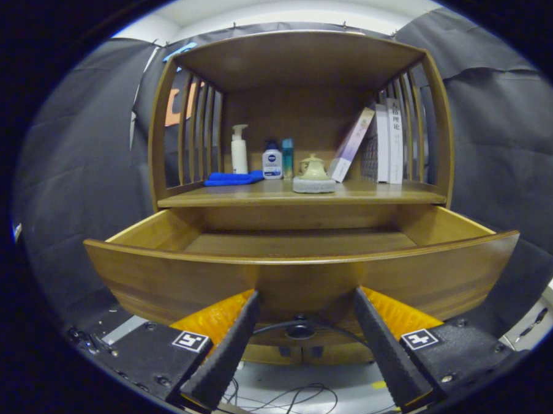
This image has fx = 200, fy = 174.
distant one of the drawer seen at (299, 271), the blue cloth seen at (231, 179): blue cloth
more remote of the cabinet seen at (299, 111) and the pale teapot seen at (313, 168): cabinet
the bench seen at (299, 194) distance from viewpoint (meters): 0.317
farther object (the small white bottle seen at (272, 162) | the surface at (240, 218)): small white bottle seen at (272, 162)
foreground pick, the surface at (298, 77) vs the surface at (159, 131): surface at (159, 131)
